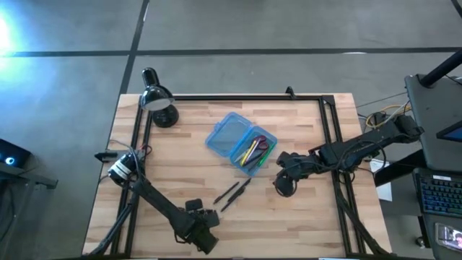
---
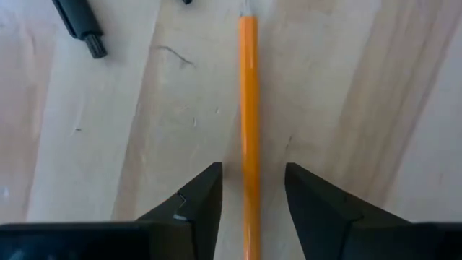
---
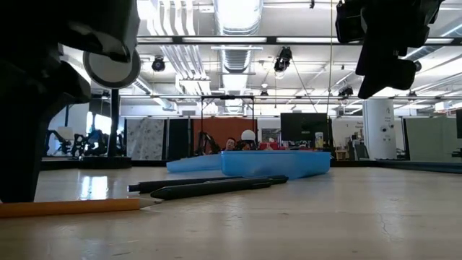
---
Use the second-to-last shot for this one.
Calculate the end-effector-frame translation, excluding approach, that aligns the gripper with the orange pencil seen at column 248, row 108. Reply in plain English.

Needs 0.003 m to the left and 0.030 m up to point at the orange pencil seen at column 248, row 108.

